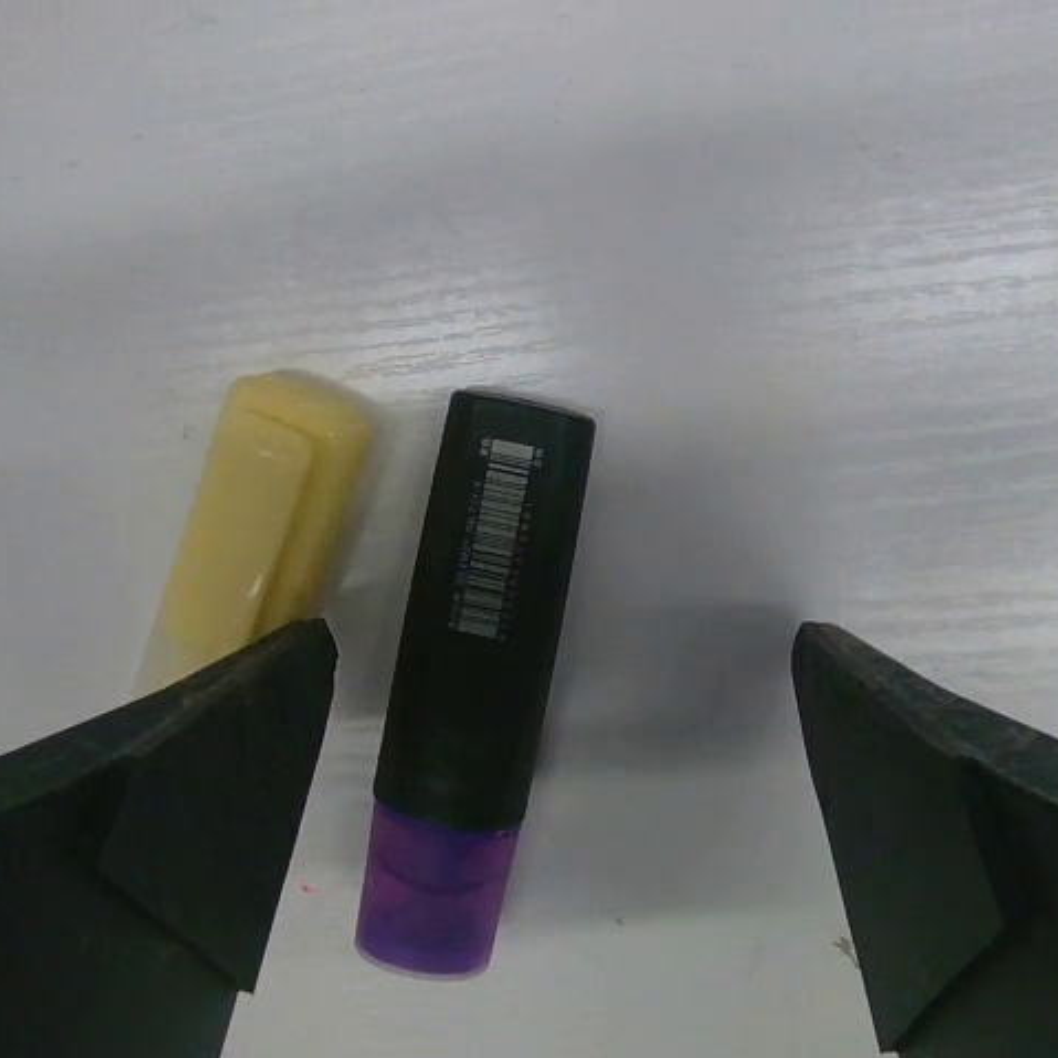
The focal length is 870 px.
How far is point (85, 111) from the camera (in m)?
0.13
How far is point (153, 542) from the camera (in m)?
0.15
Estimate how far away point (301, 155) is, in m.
0.14
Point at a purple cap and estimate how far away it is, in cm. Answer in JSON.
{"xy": [436, 882], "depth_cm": 14.8}
